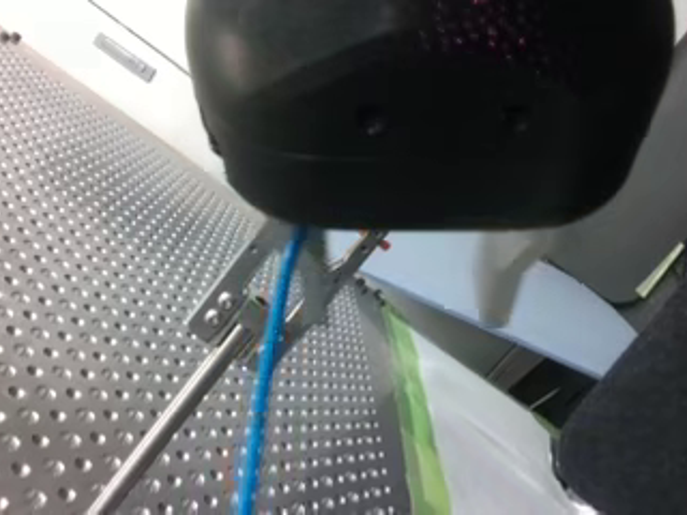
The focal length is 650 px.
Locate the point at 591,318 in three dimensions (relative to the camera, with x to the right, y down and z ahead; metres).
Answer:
(0.443, 0.109, 1.155)

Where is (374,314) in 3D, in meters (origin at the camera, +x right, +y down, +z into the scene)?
(0.037, 0.068, 0.778)

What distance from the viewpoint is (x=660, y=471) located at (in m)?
0.747

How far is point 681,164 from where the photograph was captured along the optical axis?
1272 millimetres

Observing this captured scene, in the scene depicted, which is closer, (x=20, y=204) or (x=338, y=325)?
(x=20, y=204)

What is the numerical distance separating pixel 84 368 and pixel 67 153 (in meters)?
0.296

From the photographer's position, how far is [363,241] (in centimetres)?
19.7

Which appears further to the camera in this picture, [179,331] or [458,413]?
[458,413]

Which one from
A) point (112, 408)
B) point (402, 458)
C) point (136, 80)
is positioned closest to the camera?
point (112, 408)

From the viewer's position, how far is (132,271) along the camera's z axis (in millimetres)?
457

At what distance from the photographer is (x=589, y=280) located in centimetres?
135.7

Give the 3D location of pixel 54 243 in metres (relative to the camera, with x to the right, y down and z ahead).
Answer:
(-0.183, -0.009, 0.419)

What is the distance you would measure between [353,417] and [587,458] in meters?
0.441

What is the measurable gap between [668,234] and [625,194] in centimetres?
12.0

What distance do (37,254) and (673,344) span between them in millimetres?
706

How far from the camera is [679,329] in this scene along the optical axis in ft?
2.570

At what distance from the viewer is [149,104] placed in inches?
48.05

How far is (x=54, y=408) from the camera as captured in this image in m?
0.293

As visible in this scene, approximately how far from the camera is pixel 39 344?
0.324 metres

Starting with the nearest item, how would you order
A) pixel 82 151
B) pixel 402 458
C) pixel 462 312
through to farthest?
pixel 402 458 → pixel 82 151 → pixel 462 312

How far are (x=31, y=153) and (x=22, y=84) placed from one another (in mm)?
162

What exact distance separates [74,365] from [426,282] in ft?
2.048

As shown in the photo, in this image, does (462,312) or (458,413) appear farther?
(462,312)
